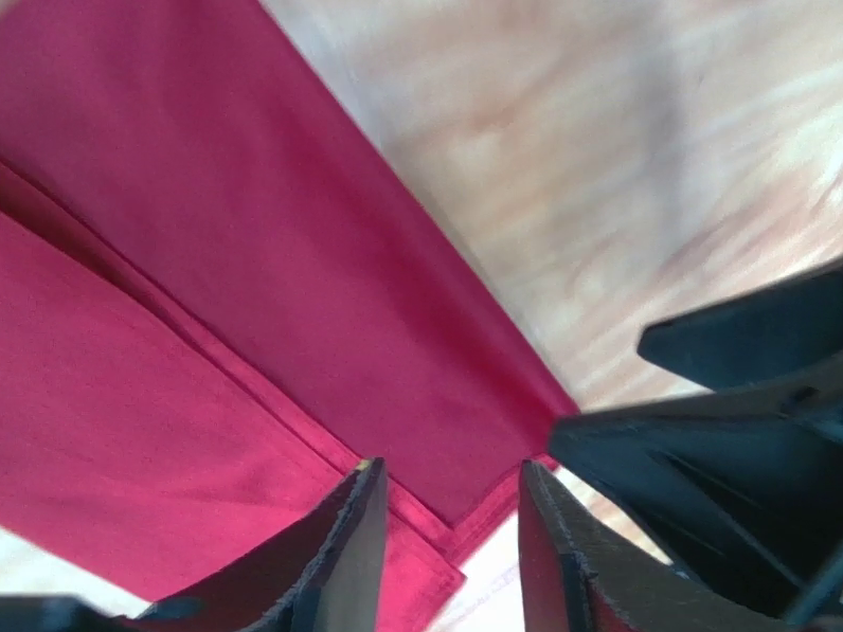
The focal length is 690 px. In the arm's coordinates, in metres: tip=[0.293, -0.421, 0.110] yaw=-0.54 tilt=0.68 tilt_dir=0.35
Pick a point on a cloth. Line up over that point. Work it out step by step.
Cloth: at (132, 308)
Where the gripper would land: (322, 348)
Offset right in the picture ~ -0.056 m
Offset up in the picture ~ 0.019 m
Picture right, in the arm's axes = (cos(yaw), sin(yaw)) = (cos(-0.54), sin(-0.54)) = (0.858, -0.514)
Picture up, in the arm's axes = (-sin(yaw), cos(yaw)) = (0.514, 0.858)
Move = offset right * picture right + offset up * picture up = -0.056 * (0.858, -0.514) + 0.019 * (0.514, 0.858) = (-0.038, 0.045) m
Target = tip + move = (0.293, -0.421) + (-0.038, 0.045) = (0.255, -0.376) m
Length of the move = sqrt((-0.038)**2 + 0.045**2) = 0.059 m
Lined up before moving (within 0.02 m)? 0.059 >= 0.02, so no
